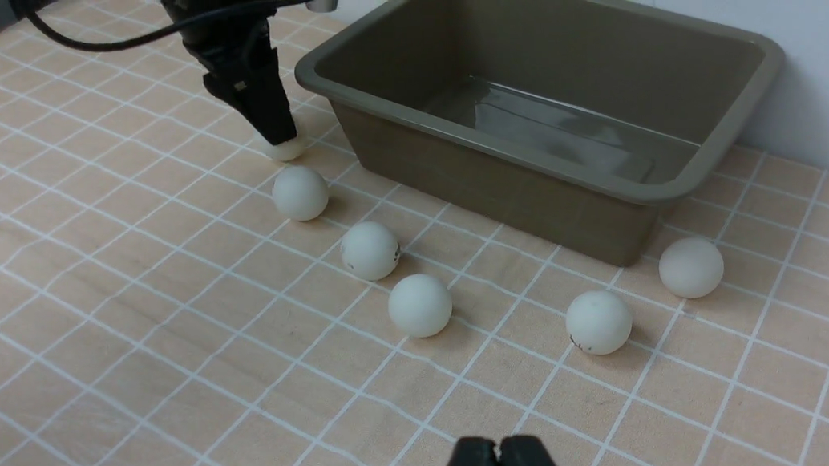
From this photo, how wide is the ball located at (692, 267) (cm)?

3.9cm

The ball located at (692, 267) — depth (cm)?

46.2cm

